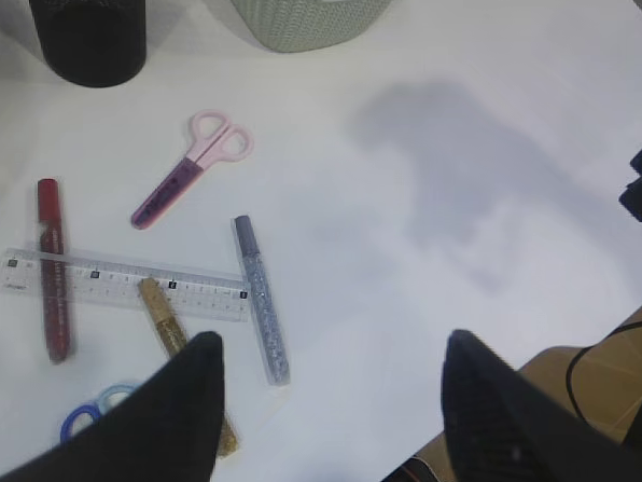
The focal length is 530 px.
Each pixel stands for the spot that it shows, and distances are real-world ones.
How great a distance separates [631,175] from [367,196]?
301 millimetres

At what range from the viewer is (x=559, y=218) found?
1.657 feet

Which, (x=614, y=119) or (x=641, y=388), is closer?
(x=614, y=119)

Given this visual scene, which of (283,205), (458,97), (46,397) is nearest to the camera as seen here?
(46,397)

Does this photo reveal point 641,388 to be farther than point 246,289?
Yes

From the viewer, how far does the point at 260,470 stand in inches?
13.99

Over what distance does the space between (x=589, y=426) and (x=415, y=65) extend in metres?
0.495

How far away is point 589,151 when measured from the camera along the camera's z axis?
549 mm

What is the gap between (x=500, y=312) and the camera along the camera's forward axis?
1.477 feet

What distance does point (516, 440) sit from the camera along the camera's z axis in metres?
0.080

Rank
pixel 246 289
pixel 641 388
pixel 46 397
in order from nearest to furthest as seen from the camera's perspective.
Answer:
pixel 46 397 → pixel 246 289 → pixel 641 388

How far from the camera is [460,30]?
0.564m

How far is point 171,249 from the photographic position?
1.291 ft

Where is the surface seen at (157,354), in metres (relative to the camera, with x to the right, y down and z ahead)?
(-0.110, 0.076, 0.364)

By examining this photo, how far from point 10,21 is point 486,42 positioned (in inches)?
17.83

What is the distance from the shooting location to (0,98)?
40.1 centimetres

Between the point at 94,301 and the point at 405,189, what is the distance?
267 millimetres

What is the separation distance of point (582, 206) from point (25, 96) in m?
0.499

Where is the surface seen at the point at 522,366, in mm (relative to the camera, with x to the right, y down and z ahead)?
(165, 102, 437)

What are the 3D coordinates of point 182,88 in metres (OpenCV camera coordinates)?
(-0.117, -0.128, 0.447)

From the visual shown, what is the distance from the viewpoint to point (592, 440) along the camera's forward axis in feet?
0.251

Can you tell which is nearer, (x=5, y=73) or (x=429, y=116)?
(x=5, y=73)

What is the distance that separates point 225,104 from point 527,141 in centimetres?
30.0
